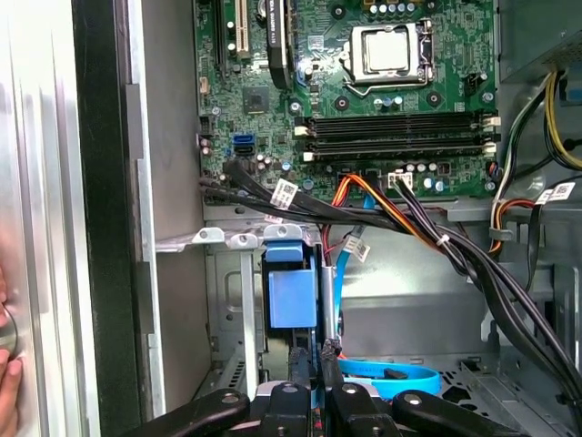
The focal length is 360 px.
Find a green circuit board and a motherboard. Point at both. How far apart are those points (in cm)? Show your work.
Green circuit board: pixel (461, 22), depth ≈ 28.9 cm
Motherboard: pixel (320, 91), depth ≈ 29.7 cm
Offset in the image plane ≈ 12.6 cm
Depth offset = 29.7 - 28.9 = 0.8 cm
Straight-line distance = sqrt(offset in the image plane^2 + depth offset^2) = sqrt(12.6^2 + 0.8^2) = 12.6 cm
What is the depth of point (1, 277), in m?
0.33
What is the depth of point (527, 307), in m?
0.21
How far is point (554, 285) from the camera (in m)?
0.29
